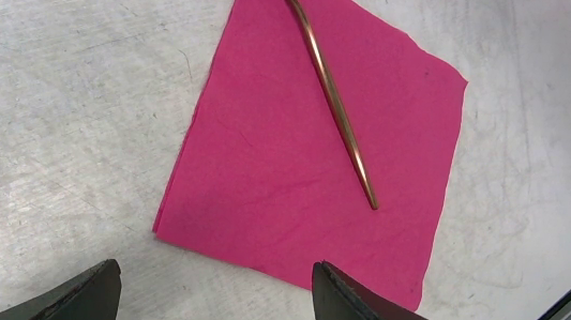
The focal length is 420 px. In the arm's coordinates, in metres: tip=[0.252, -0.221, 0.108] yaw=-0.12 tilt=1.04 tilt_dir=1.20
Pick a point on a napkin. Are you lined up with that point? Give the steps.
Napkin: pixel (266, 197)
Going straight down, the gripper lands at: (158, 266)
Offset right in the picture ≈ 0.065 m
Offset up in the picture ≈ 0.043 m
Picture right, in the arm's axes = (cos(yaw), sin(yaw)) = (cos(-0.12), sin(-0.12)) = (0.993, -0.120)
Picture up, in the arm's axes = (-sin(yaw), cos(yaw)) = (0.120, 0.993)
Move = offset right × picture right + offset up × picture up = 0.065 × (0.993, -0.120) + 0.043 × (0.120, 0.993) = (0.070, 0.035) m
Target = tip + move = (0.252, -0.221) + (0.070, 0.035) = (0.322, -0.186) m
Length of the move = √(0.070² + 0.035²) = 0.078 m
Lined up (within 0.02 m)? 0.078 ≥ 0.02, so no
